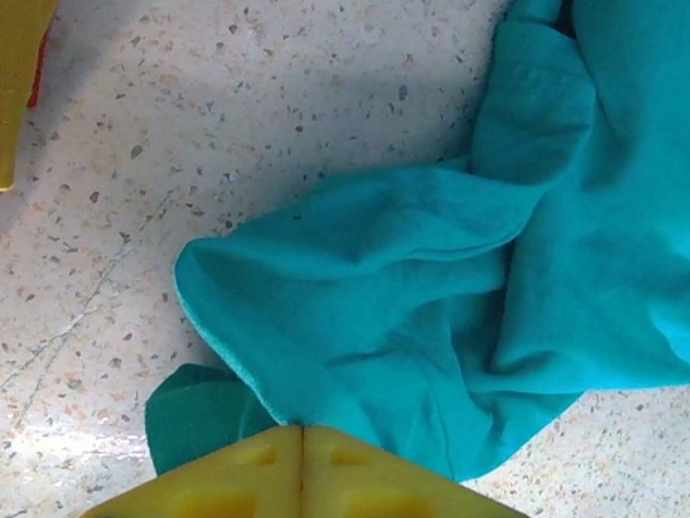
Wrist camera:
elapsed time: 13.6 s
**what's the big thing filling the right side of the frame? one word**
Cloth

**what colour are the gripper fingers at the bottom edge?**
The gripper fingers are yellow.

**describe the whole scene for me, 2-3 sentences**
A crumpled teal cloth lies on a pale speckled surface, covering much of the right side and centre. Yellow gripper fingers come in from the bottom edge, in front of the cloth. Part of another yellow object with a bit of red beside it shows at the top left.

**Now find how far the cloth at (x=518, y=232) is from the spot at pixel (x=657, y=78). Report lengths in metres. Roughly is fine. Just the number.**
0.07

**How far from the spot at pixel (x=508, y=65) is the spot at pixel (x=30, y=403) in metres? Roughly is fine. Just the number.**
0.20

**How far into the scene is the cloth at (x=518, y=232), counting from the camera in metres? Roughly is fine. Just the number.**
0.21

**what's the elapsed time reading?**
The elapsed time is 13.6 s.

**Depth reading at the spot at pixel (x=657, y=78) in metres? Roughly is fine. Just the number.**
0.21

